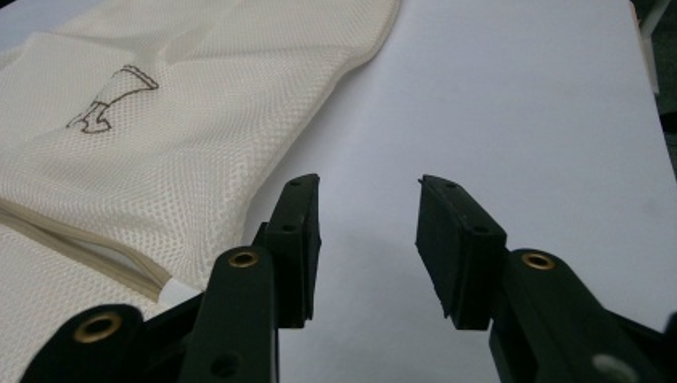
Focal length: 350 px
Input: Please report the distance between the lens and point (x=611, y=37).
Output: approx. 25.9 centimeters
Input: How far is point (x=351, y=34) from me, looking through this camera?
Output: approx. 29.5 centimeters
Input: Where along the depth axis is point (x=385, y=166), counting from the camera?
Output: approx. 21.1 centimeters
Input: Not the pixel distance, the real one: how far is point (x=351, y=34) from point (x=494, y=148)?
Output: approx. 16.1 centimeters
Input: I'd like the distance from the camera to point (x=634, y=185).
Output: approx. 18.1 centimeters
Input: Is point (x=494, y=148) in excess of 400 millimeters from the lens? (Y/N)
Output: N
